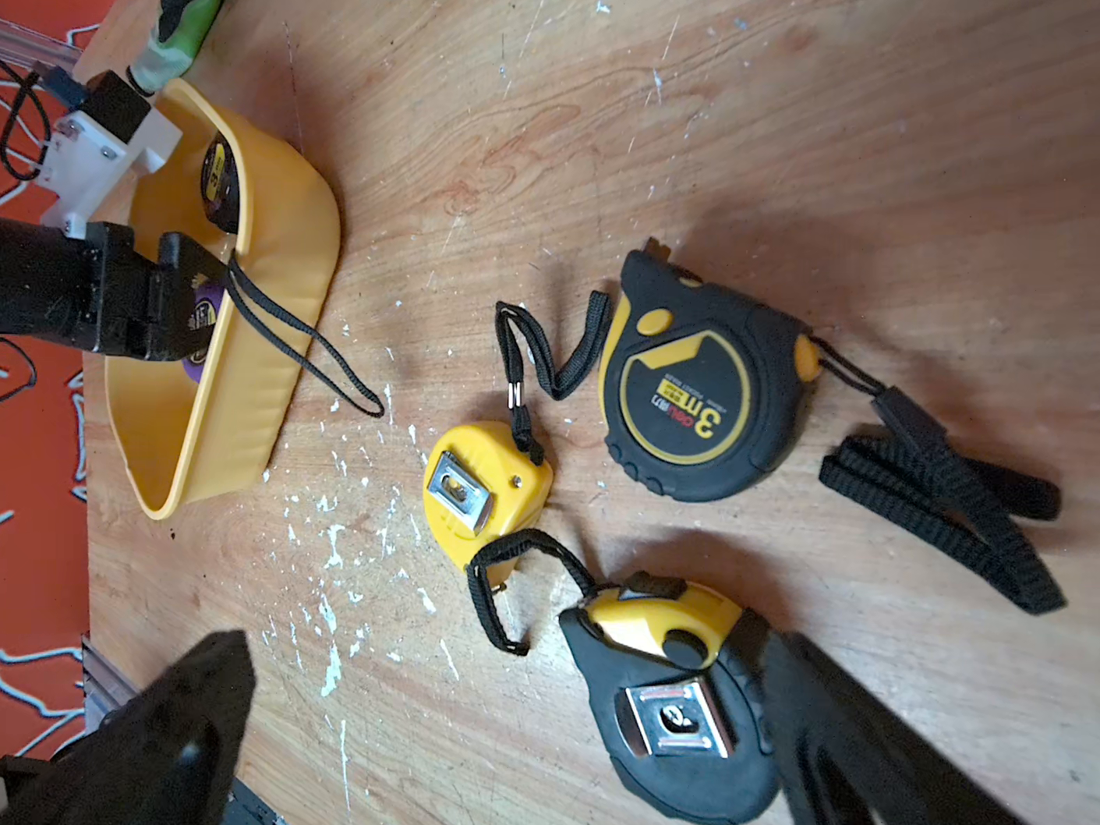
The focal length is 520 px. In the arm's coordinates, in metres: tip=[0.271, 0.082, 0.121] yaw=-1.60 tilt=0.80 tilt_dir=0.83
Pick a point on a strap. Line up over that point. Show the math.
Strap: at (558, 380)
Where the gripper would land: (714, 529)
Gap right in the image ≈ -0.062 m
Gap up in the image ≈ 0.048 m
Image right, in the arm's axes = (cos(yaw), sin(yaw)) = (cos(-1.60), sin(-1.60)) = (-0.029, -1.000)
Image up, in the arm's axes = (-sin(yaw), cos(yaw)) = (1.000, -0.029)
Move = gap right · image right + gap up · image up = -0.062 · (-0.029, -1.000) + 0.048 · (1.000, -0.029) = (0.050, 0.061) m
Goal = tip + move = (0.271, 0.082) + (0.050, 0.061) = (0.321, 0.143) m
Length of the move = √(0.050² + 0.061²) = 0.079 m
Lined up already (within 0.02 m)? 0.079 ≥ 0.02, so no
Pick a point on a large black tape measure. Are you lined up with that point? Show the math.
Large black tape measure: at (709, 373)
Where the gripper would land: (714, 529)
Gap right in the image ≈ 0.010 m
Gap up in the image ≈ 0.050 m
Image right, in the arm's axes = (cos(yaw), sin(yaw)) = (cos(-1.60), sin(-1.60)) = (-0.029, -1.000)
Image up, in the arm's axes = (-sin(yaw), cos(yaw)) = (1.000, -0.029)
Move = gap right · image right + gap up · image up = 0.010 · (-0.029, -1.000) + 0.050 · (1.000, -0.029) = (0.050, -0.011) m
Goal = tip + move = (0.271, 0.082) + (0.050, -0.011) = (0.321, 0.071) m
Length of the move = √(0.050² + (-0.011)²) = 0.051 m
Lined up (within 0.02 m)? 0.051 ≥ 0.02, so no
